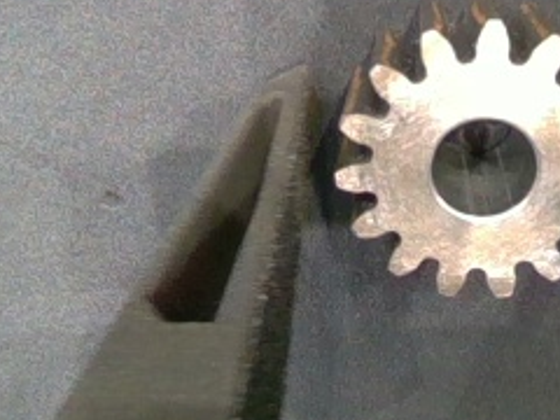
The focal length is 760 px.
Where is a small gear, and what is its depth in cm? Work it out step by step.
Location: (479, 101)
Edge pixels: (477, 268), (489, 9)
Size in the image = sqrt((489 - 477)^2 + (268 - 9)^2) = 259 px
True size: about 3.6 cm
Depth = focal length * true size / size in the image = 760 * 3.6 / 259 = 10.6 cm
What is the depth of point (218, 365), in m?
0.071
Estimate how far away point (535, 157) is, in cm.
10.2
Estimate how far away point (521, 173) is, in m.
0.111
